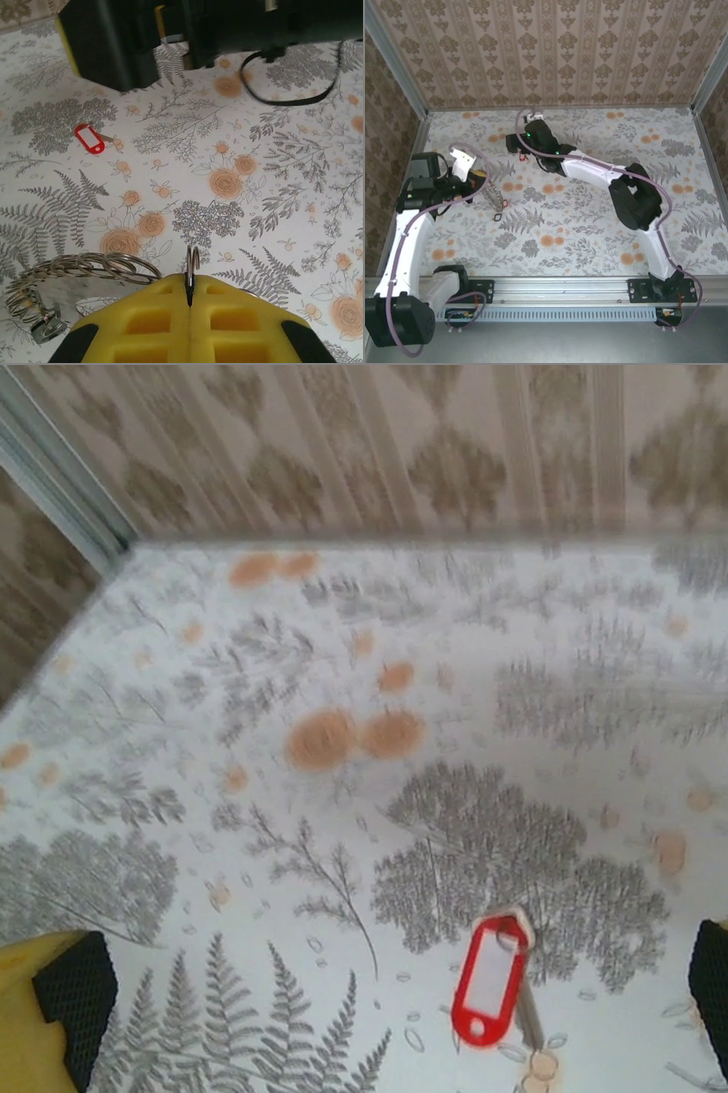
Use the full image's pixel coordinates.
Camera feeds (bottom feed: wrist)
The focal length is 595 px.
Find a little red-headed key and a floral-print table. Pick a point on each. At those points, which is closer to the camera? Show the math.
Little red-headed key: at (489, 979), depth ~ 22.9 cm
Floral-print table: at (360, 669), depth ~ 34.7 cm
Compare the depths: 22.9 < 34.7
Answer: little red-headed key
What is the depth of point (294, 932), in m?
0.267
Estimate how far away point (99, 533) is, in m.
0.554
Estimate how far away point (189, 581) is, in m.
0.461
